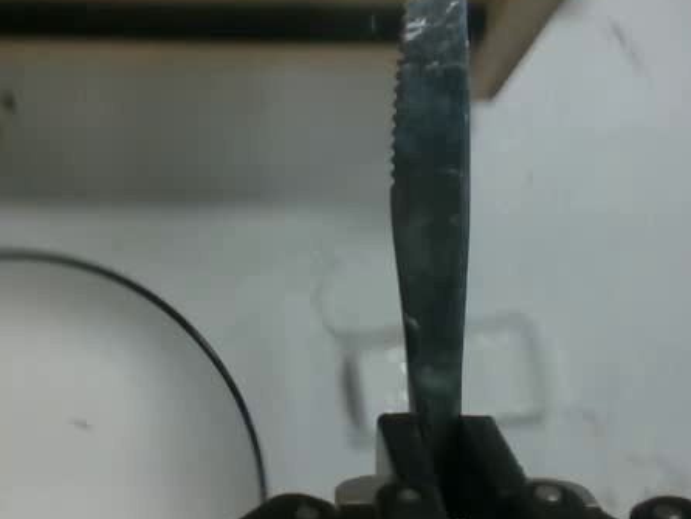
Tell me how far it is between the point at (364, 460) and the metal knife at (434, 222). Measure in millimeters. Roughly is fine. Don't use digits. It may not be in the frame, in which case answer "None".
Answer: One hundred eighty-five millimetres.
